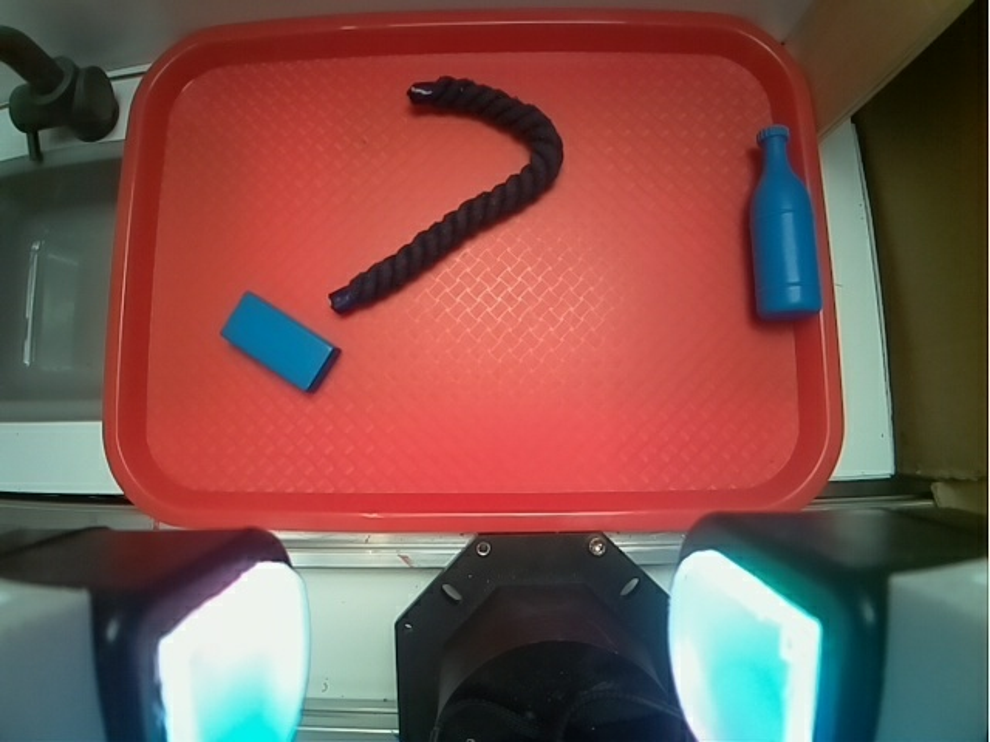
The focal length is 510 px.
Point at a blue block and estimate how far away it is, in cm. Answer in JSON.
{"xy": [279, 340], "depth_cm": 29.5}
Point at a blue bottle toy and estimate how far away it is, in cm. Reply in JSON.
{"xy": [783, 232], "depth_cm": 28.2}
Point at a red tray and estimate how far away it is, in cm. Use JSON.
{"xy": [464, 464], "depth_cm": 29.8}
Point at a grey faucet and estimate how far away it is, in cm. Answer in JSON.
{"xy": [47, 93], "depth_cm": 29.0}
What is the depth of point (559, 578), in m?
0.28
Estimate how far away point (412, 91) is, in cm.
30.5
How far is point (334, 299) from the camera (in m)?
0.30
